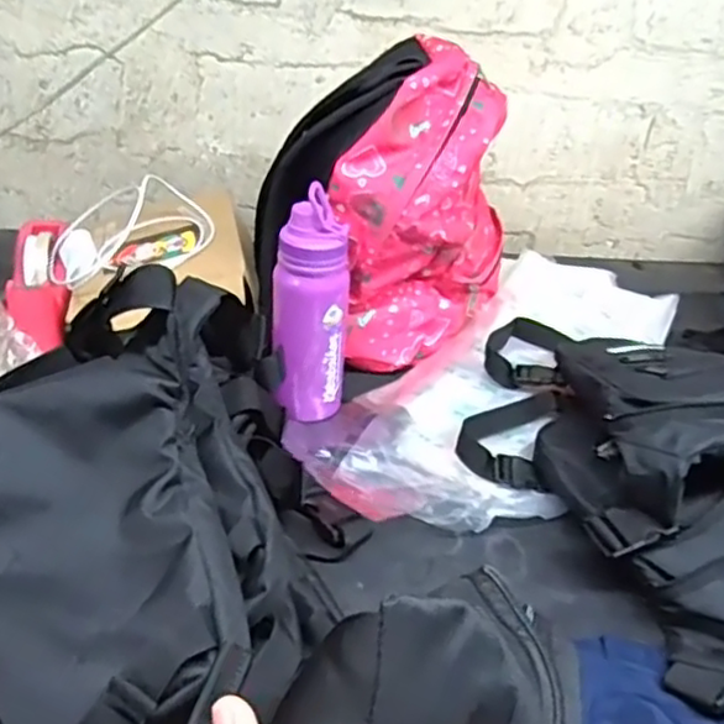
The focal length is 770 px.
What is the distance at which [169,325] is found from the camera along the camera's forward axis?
51.2 cm

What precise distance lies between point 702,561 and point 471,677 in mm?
456

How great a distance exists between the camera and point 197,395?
604 mm

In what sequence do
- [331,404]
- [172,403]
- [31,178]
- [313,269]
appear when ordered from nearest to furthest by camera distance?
[172,403]
[313,269]
[331,404]
[31,178]

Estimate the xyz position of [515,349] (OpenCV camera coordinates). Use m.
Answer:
(0.176, -0.015, 0.884)

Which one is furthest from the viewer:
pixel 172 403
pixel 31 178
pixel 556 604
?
pixel 31 178

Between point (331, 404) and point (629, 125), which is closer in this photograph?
point (331, 404)

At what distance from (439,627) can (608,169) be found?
3.765 ft

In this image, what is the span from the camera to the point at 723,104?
122.4 cm

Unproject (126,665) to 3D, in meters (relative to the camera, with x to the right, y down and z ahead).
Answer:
(-0.124, 0.160, 0.406)

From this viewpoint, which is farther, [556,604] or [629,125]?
[629,125]

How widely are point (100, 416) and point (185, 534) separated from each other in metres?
0.104

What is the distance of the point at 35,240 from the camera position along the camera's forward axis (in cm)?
91.5

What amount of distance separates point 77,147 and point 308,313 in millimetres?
633

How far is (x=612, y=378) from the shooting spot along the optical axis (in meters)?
0.743

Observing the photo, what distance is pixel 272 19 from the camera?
1.119 m

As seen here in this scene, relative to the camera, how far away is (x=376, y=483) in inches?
30.08

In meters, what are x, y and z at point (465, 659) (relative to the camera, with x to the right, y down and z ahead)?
(0.035, 0.101, 0.262)

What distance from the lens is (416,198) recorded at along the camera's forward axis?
784mm

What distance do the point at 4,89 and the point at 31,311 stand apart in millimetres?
486

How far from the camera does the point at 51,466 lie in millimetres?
507

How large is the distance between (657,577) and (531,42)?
0.841m
